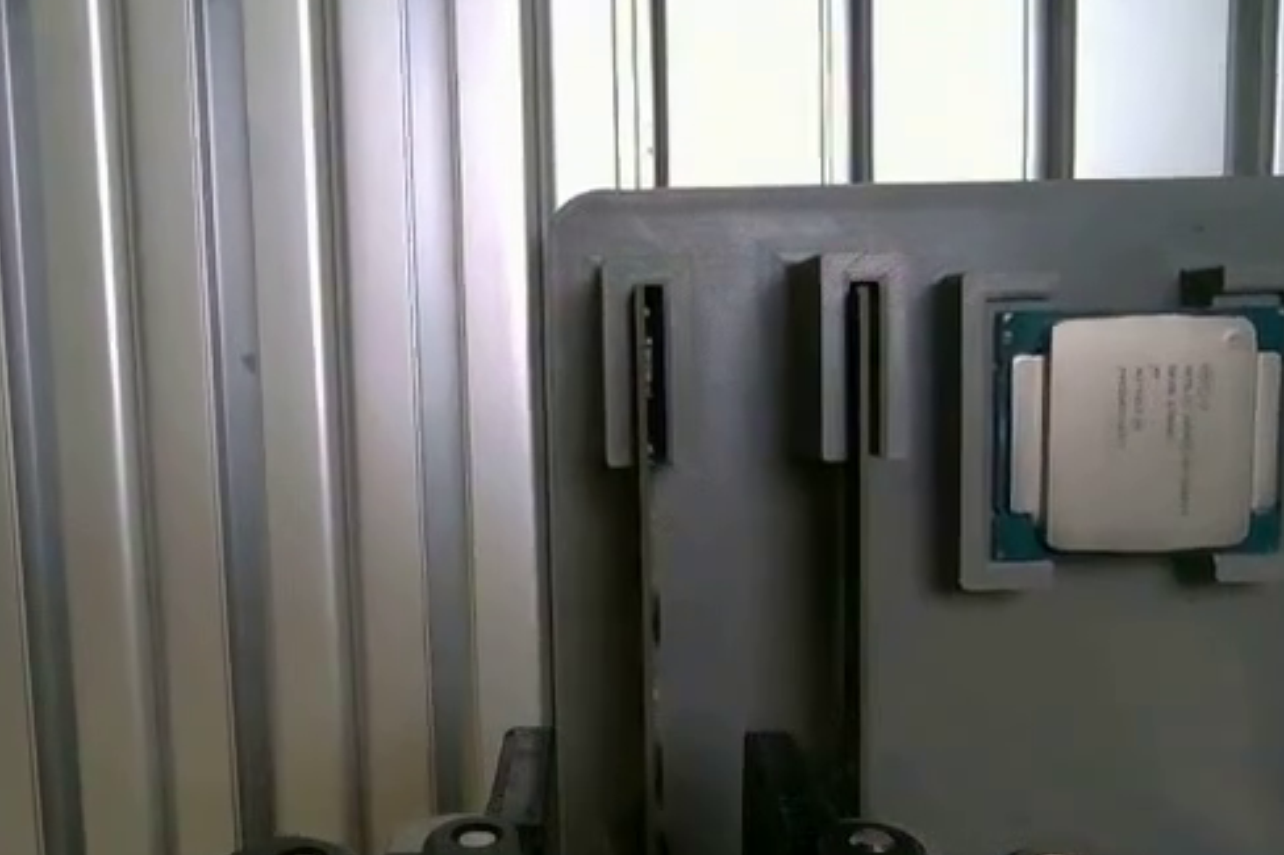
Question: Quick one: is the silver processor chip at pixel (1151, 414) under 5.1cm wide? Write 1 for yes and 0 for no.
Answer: 1

